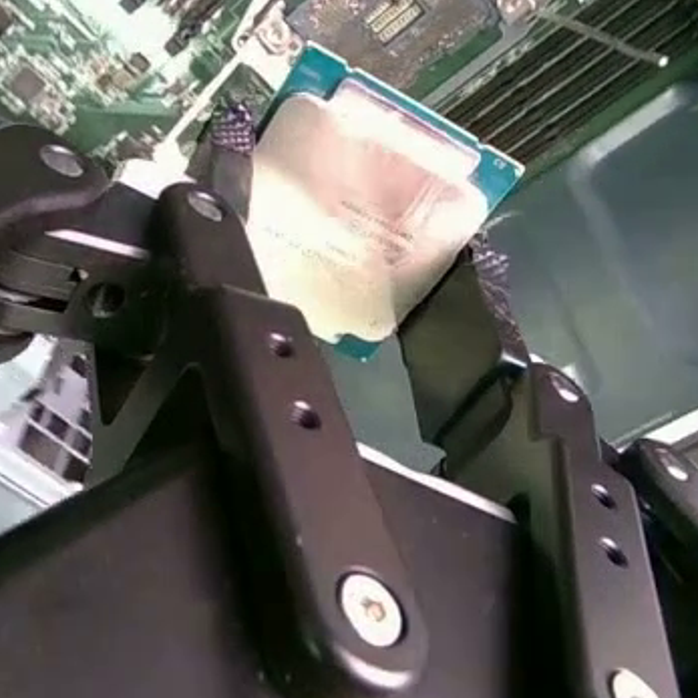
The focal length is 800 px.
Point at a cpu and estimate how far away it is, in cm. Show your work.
Position in the image: (369, 212)
Edge pixels: (251, 149), (448, 267)
Size in pixels = √((448 - 251)² + (267 - 149)²) = 230 px
True size ≈ 4.3 cm
Depth = focal length · true size / size in pixels = 800 · 4.3 / 230 = 15.0 cm
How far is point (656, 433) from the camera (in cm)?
19.8
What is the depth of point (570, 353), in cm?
25.2
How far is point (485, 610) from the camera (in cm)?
7.7
